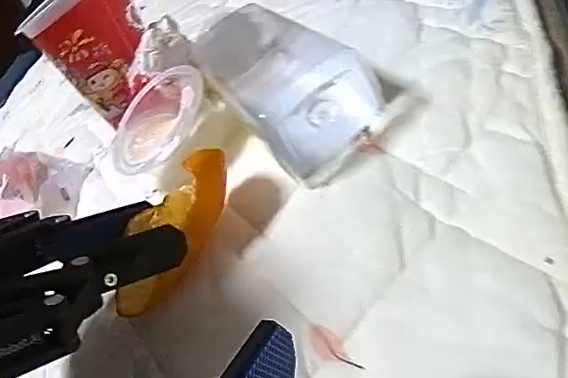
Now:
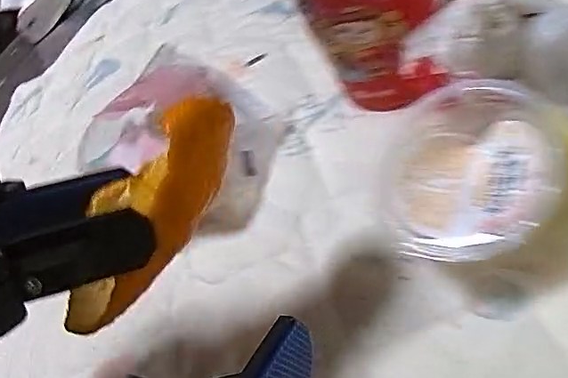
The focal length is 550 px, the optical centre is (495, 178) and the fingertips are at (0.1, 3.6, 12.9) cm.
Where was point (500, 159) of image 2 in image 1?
[179, 112]
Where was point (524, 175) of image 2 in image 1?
[187, 111]
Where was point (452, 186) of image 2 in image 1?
[158, 139]
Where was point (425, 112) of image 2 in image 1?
[139, 105]
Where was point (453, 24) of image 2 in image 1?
[143, 47]
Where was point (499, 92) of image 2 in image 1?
[173, 75]
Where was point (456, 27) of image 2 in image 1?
[144, 48]
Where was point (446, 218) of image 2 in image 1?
[149, 151]
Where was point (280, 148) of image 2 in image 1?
[85, 181]
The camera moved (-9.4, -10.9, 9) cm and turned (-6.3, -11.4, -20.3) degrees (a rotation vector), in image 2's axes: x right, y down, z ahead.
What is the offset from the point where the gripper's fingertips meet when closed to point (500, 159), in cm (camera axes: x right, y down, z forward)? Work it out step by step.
In image 1: (179, 112)
Lens distortion: too large to triangulate
Depth: about 19.3 cm
Right of the camera = (x - centre x) * depth / focal length = (500 - 495) * 19.3 / 550 = 0.2 cm
Down from the camera = (y - centre y) * depth / focal length = (159 - 178) * 19.3 / 550 = -0.7 cm
Offset = (right, down, depth) - fingertips = (0.2, -0.7, 19.3) - (0.1, 3.6, 12.9) = (0.1, -4.3, 6.4) cm
Between the fingers? no
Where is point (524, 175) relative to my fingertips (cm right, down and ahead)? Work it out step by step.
In image 1: (187, 111)
Lens distortion: too large to triangulate
Depth: about 18.2 cm
Right of the camera = (x - centre x) * depth / focal length = (524 - 495) * 18.2 / 550 = 1.0 cm
Down from the camera = (y - centre y) * depth / focal length = (175 - 178) * 18.2 / 550 = -0.1 cm
Offset = (right, down, depth) - fingertips = (1.0, -0.1, 18.2) - (0.1, 3.6, 12.9) = (0.9, -3.7, 5.3) cm
Between the fingers? no
